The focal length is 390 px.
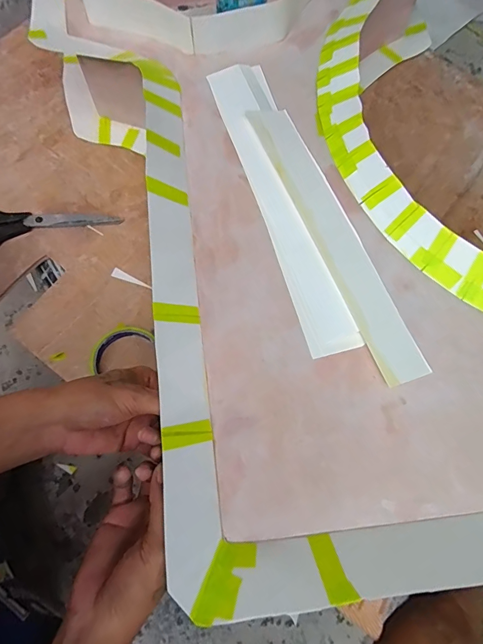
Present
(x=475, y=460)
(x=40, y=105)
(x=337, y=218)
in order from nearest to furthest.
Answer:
1. (x=475, y=460)
2. (x=337, y=218)
3. (x=40, y=105)

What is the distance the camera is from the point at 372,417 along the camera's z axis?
0.35 metres

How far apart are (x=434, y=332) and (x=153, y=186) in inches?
12.34

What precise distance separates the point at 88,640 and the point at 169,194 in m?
0.38

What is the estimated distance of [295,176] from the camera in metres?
0.43

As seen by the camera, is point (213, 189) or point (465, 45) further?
point (465, 45)

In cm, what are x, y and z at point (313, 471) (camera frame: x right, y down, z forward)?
(6.0, 12.5, 33.0)

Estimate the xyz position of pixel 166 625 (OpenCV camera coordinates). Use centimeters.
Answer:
(-11.6, 46.6, 60.6)

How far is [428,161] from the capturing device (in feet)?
2.05

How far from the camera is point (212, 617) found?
0.28 m

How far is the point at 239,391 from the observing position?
1.163ft

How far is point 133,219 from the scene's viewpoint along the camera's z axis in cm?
56.7

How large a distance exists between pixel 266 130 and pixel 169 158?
4.57 inches

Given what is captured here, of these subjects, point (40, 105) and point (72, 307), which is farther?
point (40, 105)

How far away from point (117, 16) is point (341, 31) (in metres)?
0.29

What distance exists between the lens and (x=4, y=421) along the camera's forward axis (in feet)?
1.02

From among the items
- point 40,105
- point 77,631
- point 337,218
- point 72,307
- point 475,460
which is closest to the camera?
point 77,631

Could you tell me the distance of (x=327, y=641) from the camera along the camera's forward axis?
0.61 meters

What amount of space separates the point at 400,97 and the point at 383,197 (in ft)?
1.24

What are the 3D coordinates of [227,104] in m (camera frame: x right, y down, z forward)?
(-0.017, -0.258, 0.468)

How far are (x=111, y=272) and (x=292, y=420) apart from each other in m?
0.33

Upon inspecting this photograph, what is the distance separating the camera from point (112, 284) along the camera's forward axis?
0.53 metres
